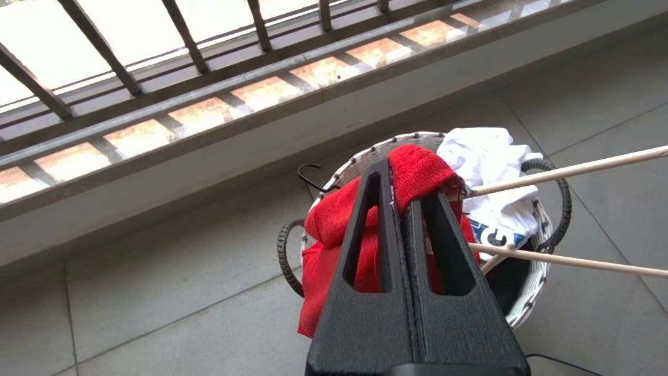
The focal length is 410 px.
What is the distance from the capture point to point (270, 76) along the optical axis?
2.730 feet

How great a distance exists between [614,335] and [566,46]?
0.731 metres

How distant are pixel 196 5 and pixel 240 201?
462 millimetres

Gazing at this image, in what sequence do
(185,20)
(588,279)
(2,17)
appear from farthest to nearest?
1. (588,279)
2. (185,20)
3. (2,17)

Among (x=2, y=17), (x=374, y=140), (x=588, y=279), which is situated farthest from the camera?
(x=374, y=140)

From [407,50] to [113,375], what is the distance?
2.996ft

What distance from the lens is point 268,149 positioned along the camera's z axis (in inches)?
36.32

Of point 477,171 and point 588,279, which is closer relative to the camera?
point 477,171

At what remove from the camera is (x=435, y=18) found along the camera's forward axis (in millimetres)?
876

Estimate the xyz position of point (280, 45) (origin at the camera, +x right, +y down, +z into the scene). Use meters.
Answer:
(-0.104, -0.276, 0.797)

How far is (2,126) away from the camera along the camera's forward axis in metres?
0.750

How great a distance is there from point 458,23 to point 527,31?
0.623 feet

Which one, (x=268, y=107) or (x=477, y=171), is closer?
(x=477, y=171)

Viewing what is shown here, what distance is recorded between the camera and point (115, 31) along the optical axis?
701mm

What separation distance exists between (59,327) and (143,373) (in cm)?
22.5

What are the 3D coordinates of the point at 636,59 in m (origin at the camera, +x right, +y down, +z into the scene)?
(0.868, -0.370, 1.113)

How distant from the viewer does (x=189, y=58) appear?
2.587 feet

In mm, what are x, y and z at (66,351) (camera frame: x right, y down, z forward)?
(-570, 349, 897)

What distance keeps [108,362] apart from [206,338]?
0.677 feet

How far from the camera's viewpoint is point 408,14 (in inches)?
32.93

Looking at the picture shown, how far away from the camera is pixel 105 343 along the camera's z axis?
35.40 inches

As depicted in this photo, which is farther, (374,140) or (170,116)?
(374,140)

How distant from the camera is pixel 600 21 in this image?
100.7cm
